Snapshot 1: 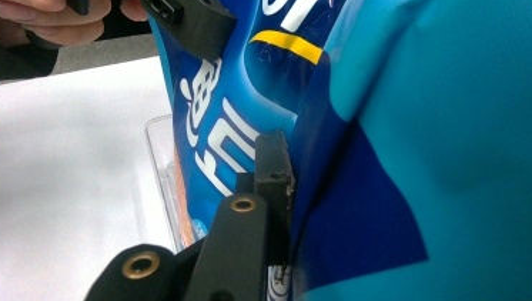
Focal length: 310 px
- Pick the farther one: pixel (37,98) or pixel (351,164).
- pixel (37,98)
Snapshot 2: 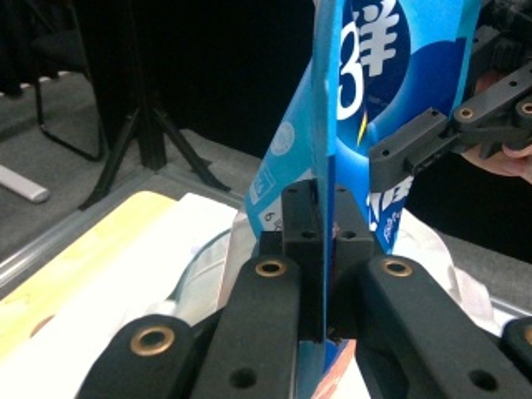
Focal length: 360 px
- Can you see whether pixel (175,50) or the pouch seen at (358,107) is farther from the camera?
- pixel (175,50)
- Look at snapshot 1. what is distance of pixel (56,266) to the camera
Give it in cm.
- 27.9 cm
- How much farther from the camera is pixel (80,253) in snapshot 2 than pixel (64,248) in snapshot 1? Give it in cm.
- 20.2 cm
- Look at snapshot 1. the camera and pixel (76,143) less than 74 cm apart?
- yes
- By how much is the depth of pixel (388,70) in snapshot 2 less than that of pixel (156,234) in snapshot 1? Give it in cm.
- 16.0 cm
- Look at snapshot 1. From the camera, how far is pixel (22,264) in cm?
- 27.9 cm
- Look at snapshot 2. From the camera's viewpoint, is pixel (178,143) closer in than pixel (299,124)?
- no
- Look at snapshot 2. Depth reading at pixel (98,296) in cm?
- 42.3 cm
